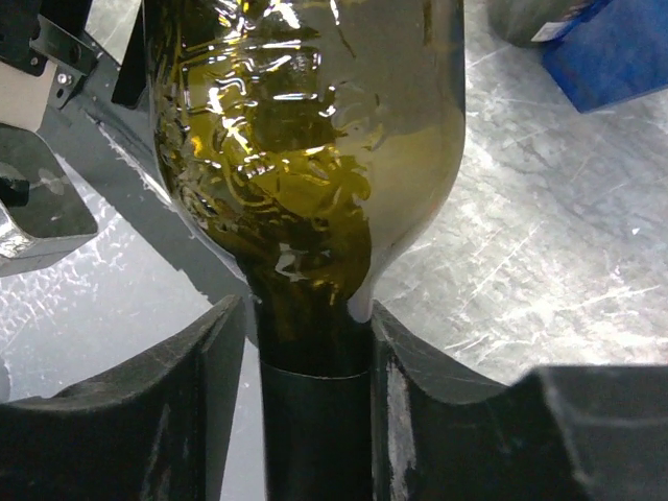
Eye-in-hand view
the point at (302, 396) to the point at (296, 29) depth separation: 2.9cm
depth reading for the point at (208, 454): 10.6cm
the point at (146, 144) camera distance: 45.6cm
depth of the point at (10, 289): 52.2cm
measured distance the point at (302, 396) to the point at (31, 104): 12.5cm
